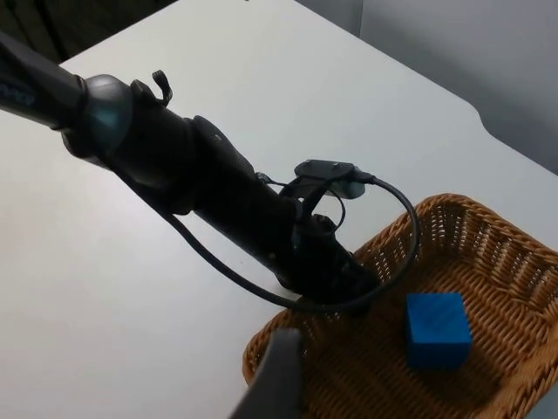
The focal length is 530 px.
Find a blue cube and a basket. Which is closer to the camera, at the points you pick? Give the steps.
Blue cube: at (438, 335), depth ≈ 46.5 cm
Basket: at (473, 255), depth ≈ 55.7 cm
Depths: 46.5 < 55.7
Answer: blue cube
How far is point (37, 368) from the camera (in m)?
0.528
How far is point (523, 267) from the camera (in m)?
0.523
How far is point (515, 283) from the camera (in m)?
0.536
